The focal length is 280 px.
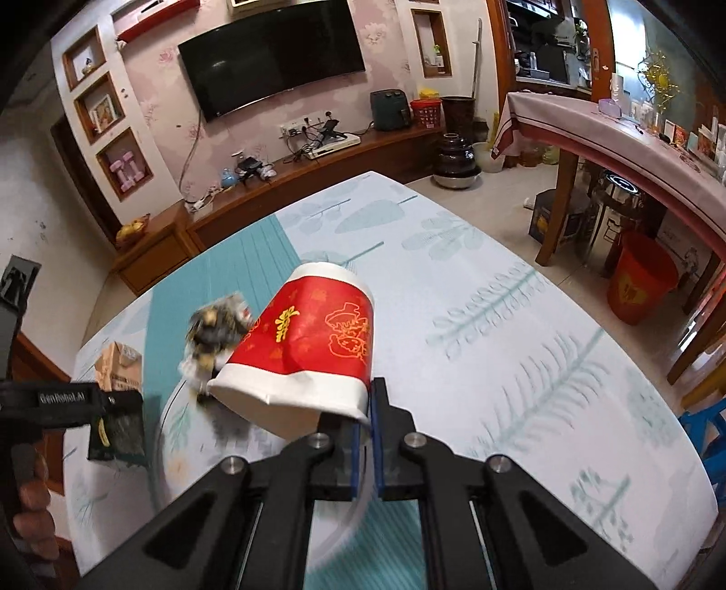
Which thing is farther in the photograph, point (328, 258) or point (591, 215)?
point (591, 215)

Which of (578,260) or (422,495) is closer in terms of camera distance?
(422,495)

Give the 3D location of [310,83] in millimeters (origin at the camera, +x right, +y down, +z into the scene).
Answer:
(-347, -1482, 1314)

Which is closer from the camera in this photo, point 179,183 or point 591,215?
point 591,215

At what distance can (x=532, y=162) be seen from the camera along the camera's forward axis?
5.703ft

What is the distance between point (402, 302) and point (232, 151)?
1775 mm

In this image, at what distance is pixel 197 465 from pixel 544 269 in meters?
1.334

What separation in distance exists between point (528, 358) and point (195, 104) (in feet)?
6.306

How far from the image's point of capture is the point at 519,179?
1.599 meters

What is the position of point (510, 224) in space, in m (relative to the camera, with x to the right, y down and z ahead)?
(0.787, -0.474, 1.290)

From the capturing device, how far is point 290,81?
4.005 feet

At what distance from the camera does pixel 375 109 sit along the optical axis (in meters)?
1.518

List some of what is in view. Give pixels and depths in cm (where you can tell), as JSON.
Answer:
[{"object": "curved black flat-screen television", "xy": [275, 55]}, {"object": "long low wooden media cabinet", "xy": [254, 191], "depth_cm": 133.0}, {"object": "red-and-white paper cup", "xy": [302, 347], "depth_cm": 10.5}, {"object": "pale leaf-print cloth", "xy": [522, 327], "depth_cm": 19.1}, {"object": "red plastic bucket", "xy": [638, 282]}]

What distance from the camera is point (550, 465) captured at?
125 mm

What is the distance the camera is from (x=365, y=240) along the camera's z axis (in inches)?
11.62

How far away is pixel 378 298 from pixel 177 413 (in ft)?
0.705

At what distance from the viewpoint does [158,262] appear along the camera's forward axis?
1158 mm

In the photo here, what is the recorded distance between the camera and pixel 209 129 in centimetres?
122.5
